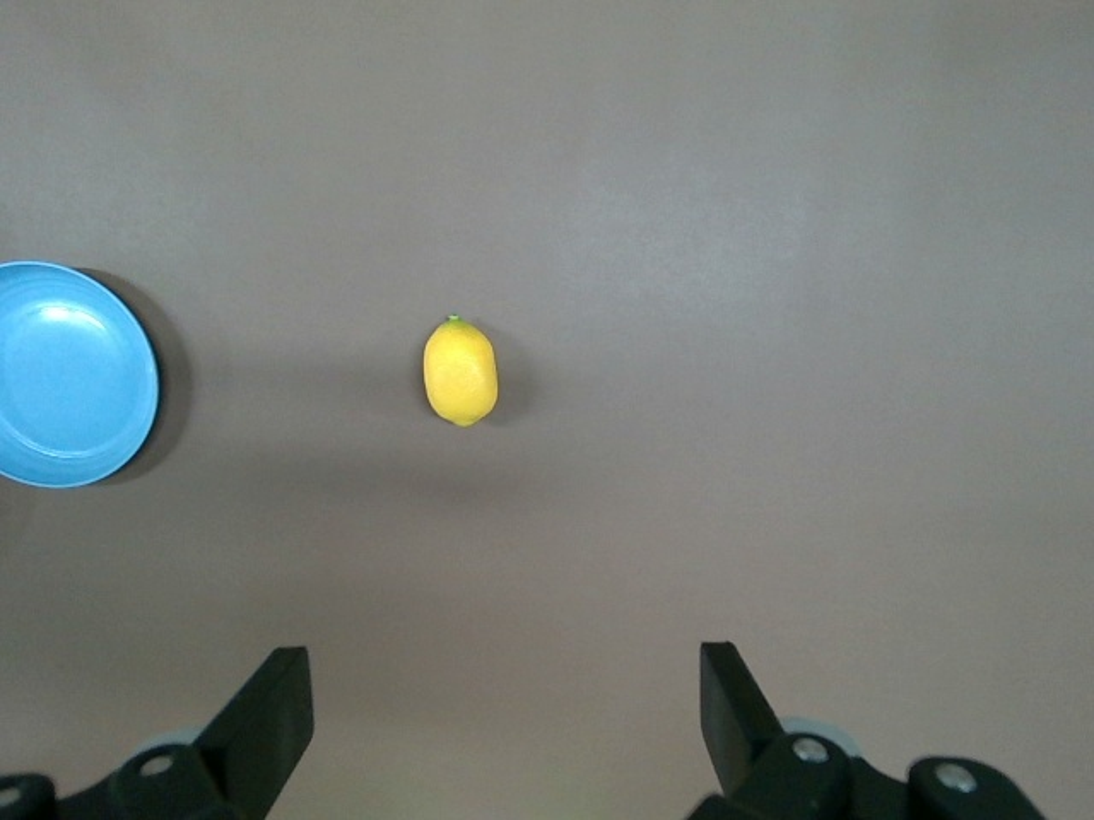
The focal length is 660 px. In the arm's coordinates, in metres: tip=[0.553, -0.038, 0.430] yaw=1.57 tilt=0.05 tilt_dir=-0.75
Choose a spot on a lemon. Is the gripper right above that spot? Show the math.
Lemon: pixel (462, 371)
Spot straight below the gripper: (552, 404)
Error right in the picture ≈ -0.072 m
Error up in the picture ≈ 0.035 m
Picture right, in the arm's axes = (cos(yaw), sin(yaw)) = (cos(1.57), sin(1.57)) = (0.001, 1.000)
Picture up, in the arm's axes = (-sin(yaw), cos(yaw)) = (-1.000, 0.001)
Move = error right · picture right + error up · picture up = -0.072 · (0.001, 1.000) + 0.035 · (-1.000, 0.001) = (-0.035, -0.072) m
New position = tip + move = (0.553, -0.038) + (-0.035, -0.072) = (0.518, -0.110) m
Length of the move = √((-0.035)² + (-0.072)²) = 0.080 m
Lined up (within 0.02 m)? 0.080 ≥ 0.02, so no
